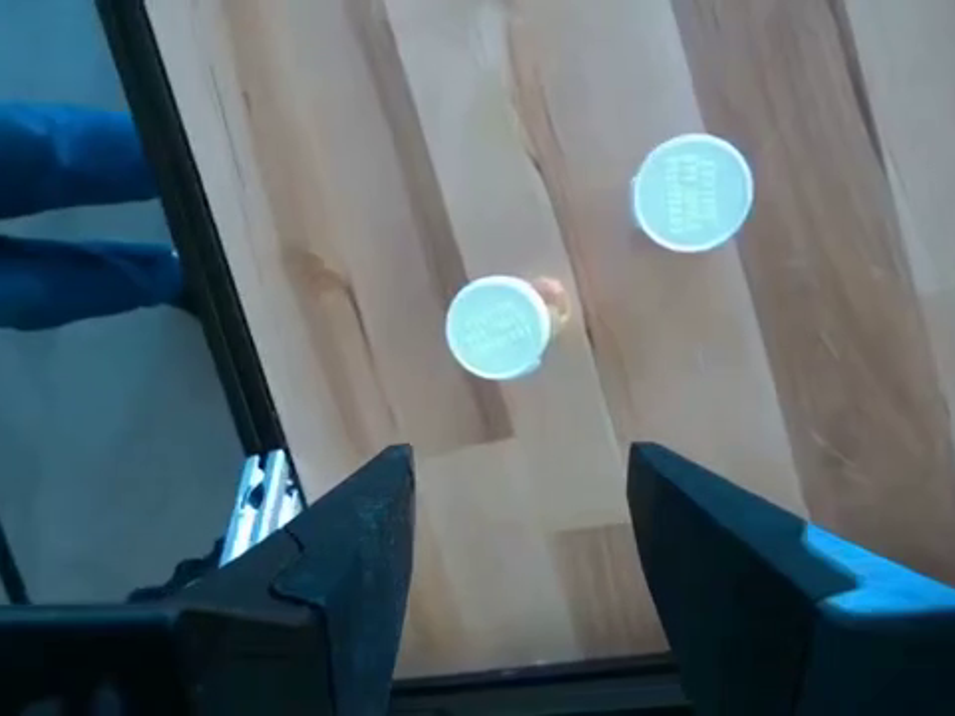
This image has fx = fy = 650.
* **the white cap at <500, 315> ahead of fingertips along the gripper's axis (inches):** 2.5
